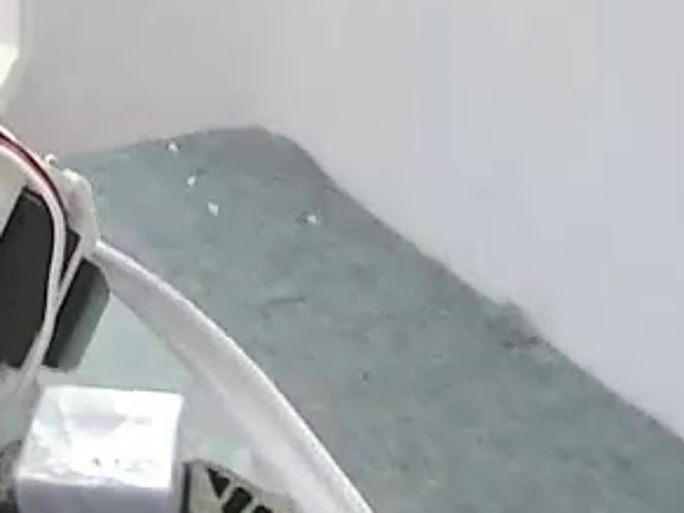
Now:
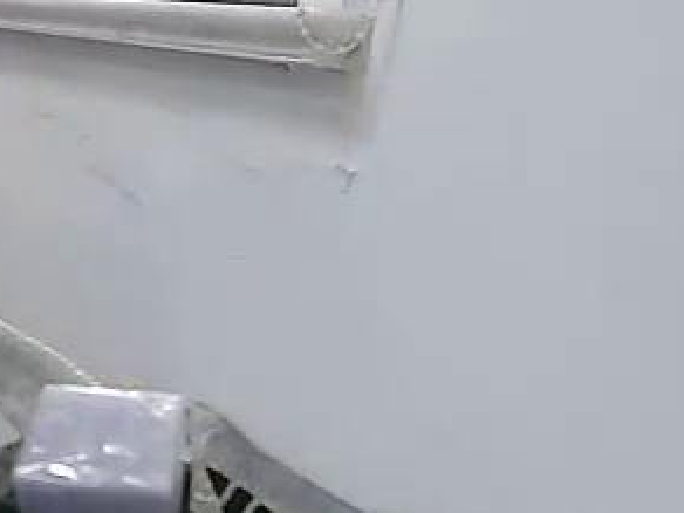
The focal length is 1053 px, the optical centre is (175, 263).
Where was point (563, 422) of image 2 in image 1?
[602, 199]
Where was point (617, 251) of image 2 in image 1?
[677, 51]
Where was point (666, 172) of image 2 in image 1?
out of view
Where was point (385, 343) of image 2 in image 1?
[455, 106]
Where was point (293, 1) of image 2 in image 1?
out of view
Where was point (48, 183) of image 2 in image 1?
out of view
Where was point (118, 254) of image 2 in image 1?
out of view
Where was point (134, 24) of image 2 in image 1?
out of view
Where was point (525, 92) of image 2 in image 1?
out of view
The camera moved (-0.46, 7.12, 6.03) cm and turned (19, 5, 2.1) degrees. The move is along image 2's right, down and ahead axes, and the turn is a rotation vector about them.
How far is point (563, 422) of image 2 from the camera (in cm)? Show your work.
In image 1: (602, 199)
Lens distortion: small
Corrected for the turn = (602, 199) rotated by (-19, -5, -2.1) degrees = (514, 538)
Shift in y = 538 - 422 = 116 px
Pixels from centre = 538 - 263 = 275 px
Depth = (focal length · move down - pixels from centre · move ahead) / shift = (1053 · 7.12 - 275 · 6.03) / 116 = (7497.36 - 1658.25) / 116 = 5839.11 / 116 = 50.3 cm
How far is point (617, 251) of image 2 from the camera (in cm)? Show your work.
In image 1: (677, 51)
Lens distortion: small
Corrected for the turn = (677, 51) rotated by (-19, -5, -2.1) degrees = (561, 389)
Shift in y = 389 - 251 = 138 px
Pixels from centre = 389 - 263 = 126 px
Depth = (focal length · move down - pixels from centre · move ahead) / shift = (1053 · 7.12 - 126 · 6.03) / 138 = (7497.36 - 759.78) / 138 = 6737.58 / 138 = 48.8 cm
